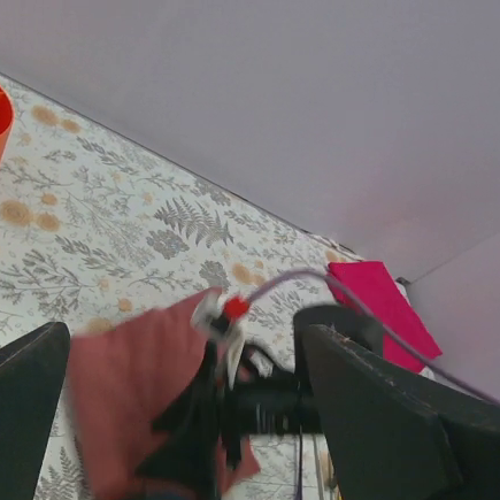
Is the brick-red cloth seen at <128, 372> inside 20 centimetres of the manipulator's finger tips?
no
